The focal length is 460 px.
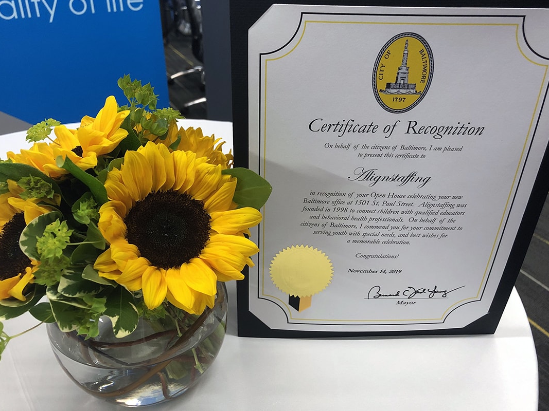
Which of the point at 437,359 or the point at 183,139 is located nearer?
the point at 183,139

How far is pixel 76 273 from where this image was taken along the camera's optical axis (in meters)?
0.36

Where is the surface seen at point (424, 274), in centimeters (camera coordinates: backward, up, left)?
(-55, -8, -18)

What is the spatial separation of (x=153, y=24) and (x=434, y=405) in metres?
1.72

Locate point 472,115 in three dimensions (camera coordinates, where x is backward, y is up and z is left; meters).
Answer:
(-0.44, 0.09, -0.19)

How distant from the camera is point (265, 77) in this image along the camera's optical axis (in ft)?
1.38

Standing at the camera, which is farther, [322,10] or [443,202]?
[443,202]

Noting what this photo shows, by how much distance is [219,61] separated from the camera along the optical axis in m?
2.12

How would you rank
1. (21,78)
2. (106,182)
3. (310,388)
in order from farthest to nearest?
(21,78), (310,388), (106,182)

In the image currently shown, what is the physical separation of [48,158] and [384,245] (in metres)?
0.35

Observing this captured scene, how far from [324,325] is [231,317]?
12 centimetres

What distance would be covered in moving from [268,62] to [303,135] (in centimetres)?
8

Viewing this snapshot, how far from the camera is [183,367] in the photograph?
464 mm

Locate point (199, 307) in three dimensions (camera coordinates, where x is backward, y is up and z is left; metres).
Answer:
(-0.37, -0.08, 0.06)

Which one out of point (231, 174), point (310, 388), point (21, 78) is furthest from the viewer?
point (21, 78)

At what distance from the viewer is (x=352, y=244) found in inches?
20.4

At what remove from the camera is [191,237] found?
0.39 meters

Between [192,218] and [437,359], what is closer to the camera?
[192,218]

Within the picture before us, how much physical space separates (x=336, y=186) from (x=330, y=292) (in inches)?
5.7

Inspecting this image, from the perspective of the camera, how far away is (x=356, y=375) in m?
0.54

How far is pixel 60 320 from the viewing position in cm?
36

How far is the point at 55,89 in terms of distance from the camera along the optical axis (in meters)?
1.78

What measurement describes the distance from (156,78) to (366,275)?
5.38 feet
